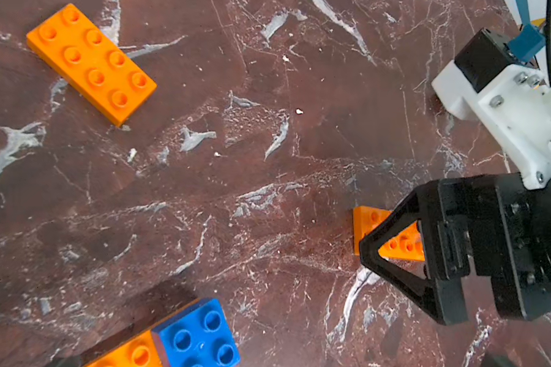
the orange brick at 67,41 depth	22.6 cm
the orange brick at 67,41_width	3.2 cm
